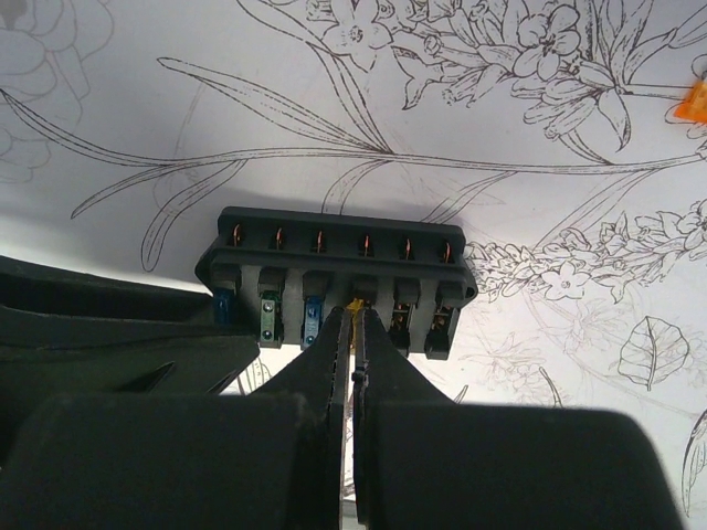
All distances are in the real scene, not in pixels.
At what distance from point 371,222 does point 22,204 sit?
0.13 m

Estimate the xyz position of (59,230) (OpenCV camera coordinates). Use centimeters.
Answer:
(-11.8, -1.5, 17.1)

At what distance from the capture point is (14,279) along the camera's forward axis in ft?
0.38

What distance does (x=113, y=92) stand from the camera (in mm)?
145

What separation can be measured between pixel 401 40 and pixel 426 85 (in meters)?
0.02

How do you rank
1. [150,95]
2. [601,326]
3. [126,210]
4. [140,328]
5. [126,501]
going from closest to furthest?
[126,501] < [140,328] < [150,95] < [126,210] < [601,326]

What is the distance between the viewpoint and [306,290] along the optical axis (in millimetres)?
151

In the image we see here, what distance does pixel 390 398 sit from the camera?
76mm

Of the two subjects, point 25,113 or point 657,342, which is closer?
point 25,113

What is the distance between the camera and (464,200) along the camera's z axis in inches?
6.56

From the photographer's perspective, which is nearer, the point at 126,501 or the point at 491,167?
the point at 126,501

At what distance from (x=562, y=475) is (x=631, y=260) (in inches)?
7.18

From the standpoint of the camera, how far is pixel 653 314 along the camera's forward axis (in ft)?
0.64

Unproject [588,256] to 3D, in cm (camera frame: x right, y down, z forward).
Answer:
(9.7, -0.4, 18.0)

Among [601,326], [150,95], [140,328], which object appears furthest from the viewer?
[601,326]

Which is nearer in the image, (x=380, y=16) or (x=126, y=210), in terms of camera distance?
(x=380, y=16)

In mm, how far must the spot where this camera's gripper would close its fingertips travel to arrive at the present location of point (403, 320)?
28

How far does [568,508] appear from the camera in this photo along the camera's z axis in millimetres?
29

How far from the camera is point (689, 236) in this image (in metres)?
0.18

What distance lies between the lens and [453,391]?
8.66 inches

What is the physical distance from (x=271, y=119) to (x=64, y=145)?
0.07m

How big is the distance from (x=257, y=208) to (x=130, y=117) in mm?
53

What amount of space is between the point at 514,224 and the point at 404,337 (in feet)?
0.20

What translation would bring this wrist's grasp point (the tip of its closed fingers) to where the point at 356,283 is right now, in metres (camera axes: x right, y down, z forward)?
(0.005, -0.012, 0.003)

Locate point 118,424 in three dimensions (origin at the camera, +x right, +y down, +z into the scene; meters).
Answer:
(-0.018, 0.012, 0.033)

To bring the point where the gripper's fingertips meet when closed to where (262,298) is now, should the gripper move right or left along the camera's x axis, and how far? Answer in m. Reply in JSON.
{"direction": "left", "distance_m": 0.027}

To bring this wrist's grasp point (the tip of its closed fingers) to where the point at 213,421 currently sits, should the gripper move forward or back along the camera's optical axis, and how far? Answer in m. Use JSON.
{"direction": "back", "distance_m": 0.116}
